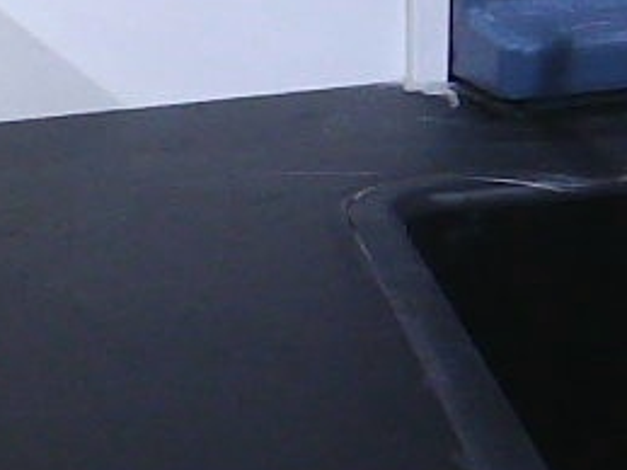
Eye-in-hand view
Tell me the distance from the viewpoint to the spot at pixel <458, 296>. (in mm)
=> The spot at pixel <458, 296> lies at roughly 649 millimeters from the camera.
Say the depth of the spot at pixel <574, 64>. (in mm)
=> The spot at pixel <574, 64> lies at roughly 748 millimeters from the camera.
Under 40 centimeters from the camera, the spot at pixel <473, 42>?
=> No
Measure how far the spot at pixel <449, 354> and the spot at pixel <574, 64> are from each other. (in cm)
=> The direct distance between the spot at pixel <449, 354> and the spot at pixel <574, 64> works out to 32 centimeters.
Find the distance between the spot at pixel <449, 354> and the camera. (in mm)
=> The camera sees the spot at pixel <449, 354> at a depth of 479 millimeters.
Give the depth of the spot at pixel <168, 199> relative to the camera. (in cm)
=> The spot at pixel <168, 199> sits 64 centimeters from the camera.
